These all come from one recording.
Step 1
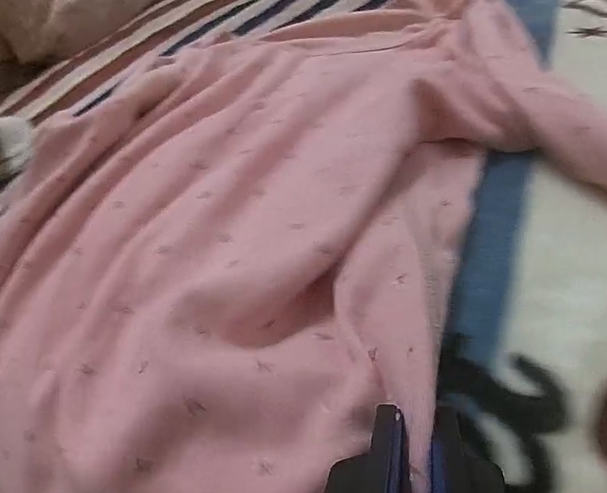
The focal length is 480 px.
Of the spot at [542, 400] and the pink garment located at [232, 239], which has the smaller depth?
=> the spot at [542, 400]
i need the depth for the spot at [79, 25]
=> 70.2 cm
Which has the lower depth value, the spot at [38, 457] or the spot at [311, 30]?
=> the spot at [38, 457]
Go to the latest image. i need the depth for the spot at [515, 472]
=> 11.3 cm
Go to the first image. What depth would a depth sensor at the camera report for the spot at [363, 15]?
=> 39.6 cm
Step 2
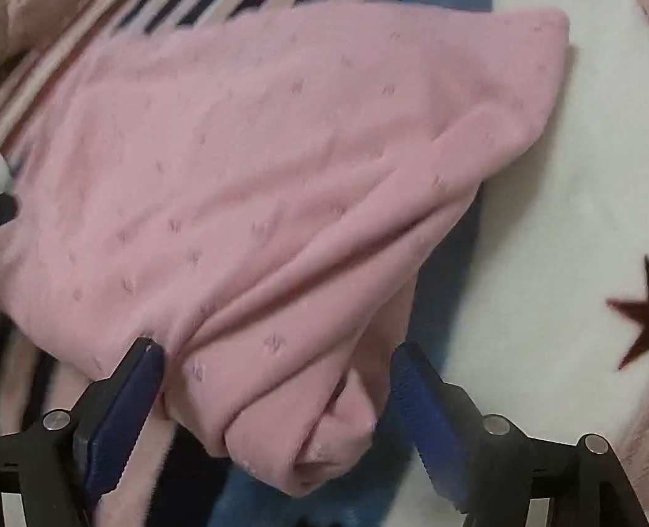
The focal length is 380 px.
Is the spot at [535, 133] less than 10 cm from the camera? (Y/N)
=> N
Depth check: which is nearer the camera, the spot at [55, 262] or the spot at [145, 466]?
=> the spot at [145, 466]
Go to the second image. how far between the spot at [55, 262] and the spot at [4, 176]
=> 25.0 cm
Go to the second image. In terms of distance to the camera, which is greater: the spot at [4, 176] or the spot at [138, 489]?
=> the spot at [4, 176]
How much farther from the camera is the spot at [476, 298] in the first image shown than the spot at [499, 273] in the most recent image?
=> 2.1 cm
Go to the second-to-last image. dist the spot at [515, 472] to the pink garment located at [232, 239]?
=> 14.0 cm
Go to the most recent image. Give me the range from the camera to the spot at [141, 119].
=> 19.7 cm
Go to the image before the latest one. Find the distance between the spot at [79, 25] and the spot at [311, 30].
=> 53.7 cm
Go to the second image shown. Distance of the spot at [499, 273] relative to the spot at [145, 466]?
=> 17.4 cm
